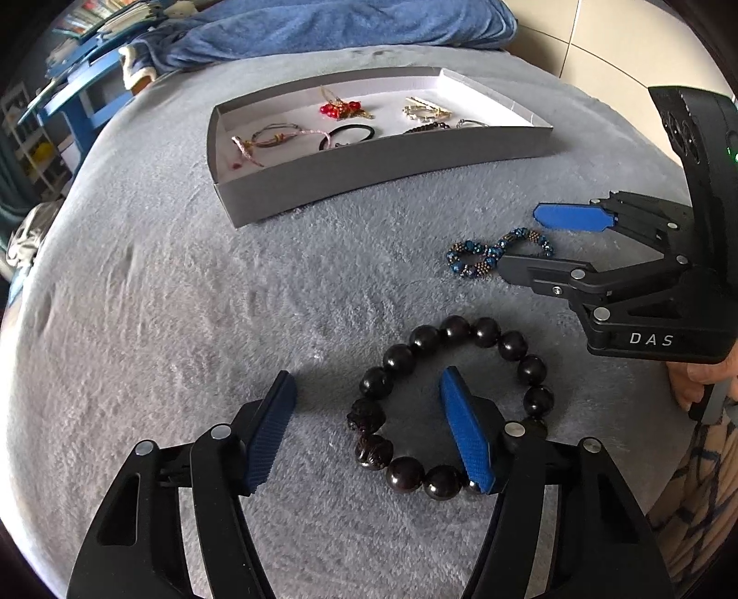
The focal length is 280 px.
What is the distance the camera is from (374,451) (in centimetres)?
9.2

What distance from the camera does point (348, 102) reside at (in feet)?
0.869

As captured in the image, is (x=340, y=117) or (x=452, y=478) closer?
(x=452, y=478)

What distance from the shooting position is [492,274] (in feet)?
0.478

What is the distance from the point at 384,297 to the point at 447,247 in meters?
0.049

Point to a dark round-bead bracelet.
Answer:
(459, 337)

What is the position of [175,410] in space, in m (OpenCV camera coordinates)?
(-0.091, 0.050, 0.104)

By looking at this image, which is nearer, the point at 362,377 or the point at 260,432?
the point at 260,432

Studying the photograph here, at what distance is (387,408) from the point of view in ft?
0.364

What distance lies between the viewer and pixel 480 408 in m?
0.081

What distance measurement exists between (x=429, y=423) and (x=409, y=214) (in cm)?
12.1

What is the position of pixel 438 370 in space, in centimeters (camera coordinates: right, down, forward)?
(3.0, 2.9, 11.9)

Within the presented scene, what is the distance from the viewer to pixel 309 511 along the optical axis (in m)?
0.087

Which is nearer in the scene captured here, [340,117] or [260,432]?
[260,432]

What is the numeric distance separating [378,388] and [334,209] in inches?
4.49

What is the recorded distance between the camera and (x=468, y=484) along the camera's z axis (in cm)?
9.1

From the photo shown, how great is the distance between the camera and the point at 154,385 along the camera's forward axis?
10.9 centimetres

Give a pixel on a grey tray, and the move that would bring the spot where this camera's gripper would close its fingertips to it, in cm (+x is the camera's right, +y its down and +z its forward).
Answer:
(369, 173), offset (0.1, -11.9, 3.9)

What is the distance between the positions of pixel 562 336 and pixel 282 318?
14.3 cm
